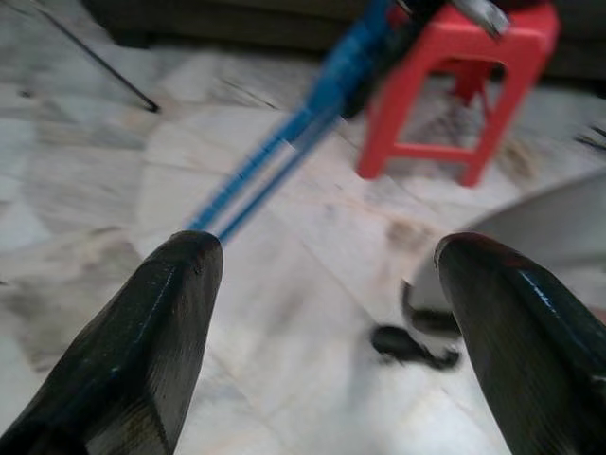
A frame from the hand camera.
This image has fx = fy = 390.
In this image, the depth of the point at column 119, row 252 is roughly 90.2 centimeters.
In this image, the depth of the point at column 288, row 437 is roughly 73.6 centimeters.
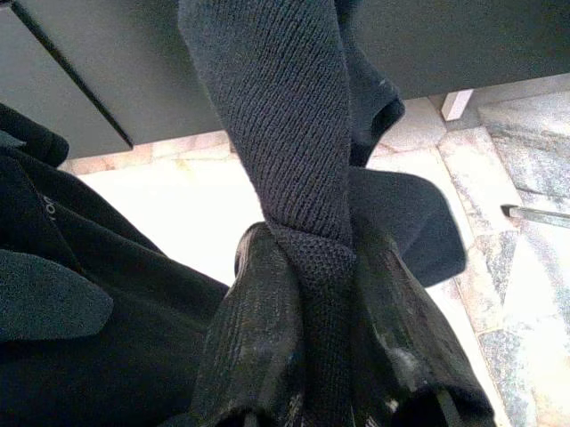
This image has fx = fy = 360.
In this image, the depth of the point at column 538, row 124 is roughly 84.5 centimeters.
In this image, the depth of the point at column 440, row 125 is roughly 87.3 centimeters.
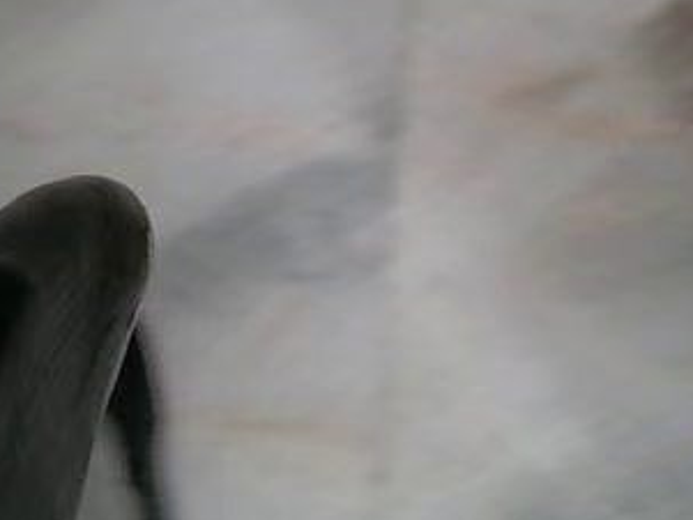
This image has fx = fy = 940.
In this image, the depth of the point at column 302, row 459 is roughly 60.2 centimeters.
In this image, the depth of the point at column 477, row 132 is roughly 58.7 centimeters.
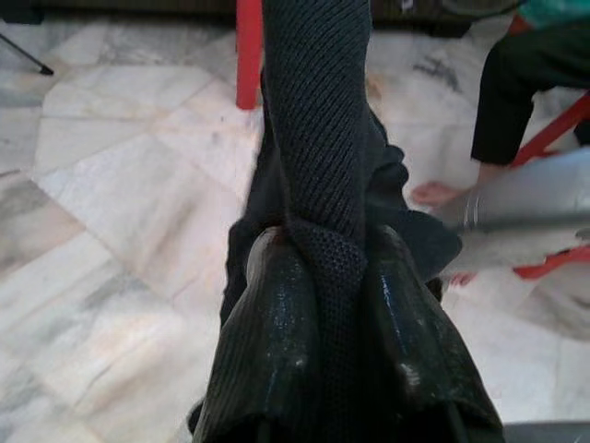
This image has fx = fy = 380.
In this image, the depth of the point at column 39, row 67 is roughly 115.9 centimeters.
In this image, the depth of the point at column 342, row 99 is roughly 7.5 centimeters.
